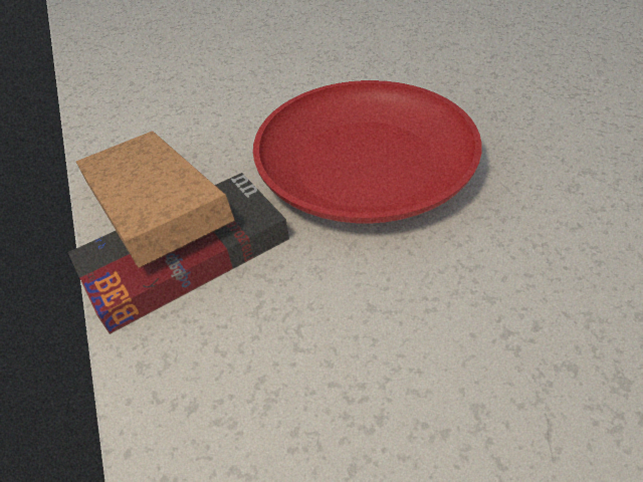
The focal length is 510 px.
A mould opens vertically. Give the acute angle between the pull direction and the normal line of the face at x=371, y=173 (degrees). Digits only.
0
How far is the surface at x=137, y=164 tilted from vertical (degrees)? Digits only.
78
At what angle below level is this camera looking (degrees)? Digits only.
47
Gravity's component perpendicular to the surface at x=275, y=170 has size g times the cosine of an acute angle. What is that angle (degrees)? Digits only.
32
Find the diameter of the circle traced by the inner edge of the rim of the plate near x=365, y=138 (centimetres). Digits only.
13.8
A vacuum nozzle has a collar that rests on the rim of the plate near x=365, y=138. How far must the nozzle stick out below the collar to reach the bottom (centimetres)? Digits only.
1.8
